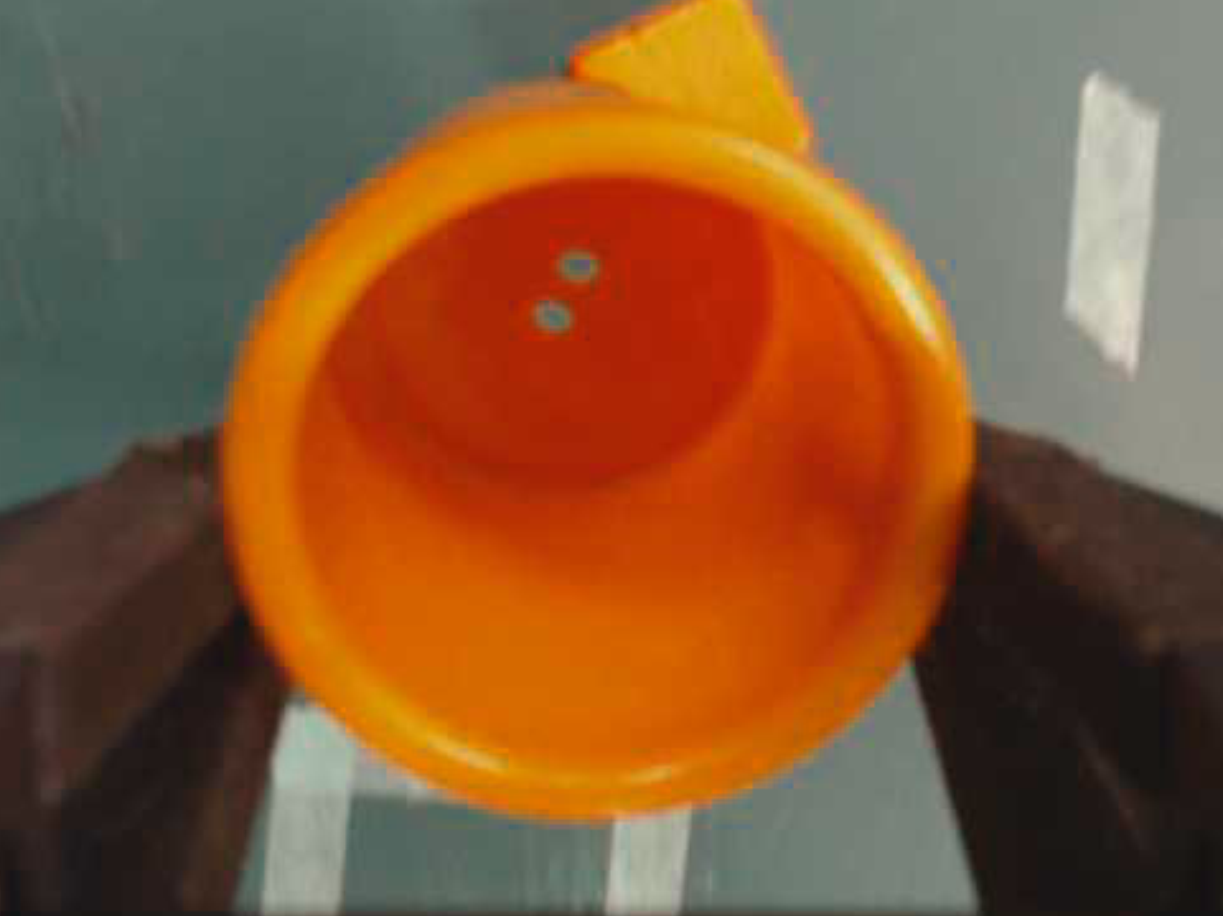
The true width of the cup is 6 centimetres.
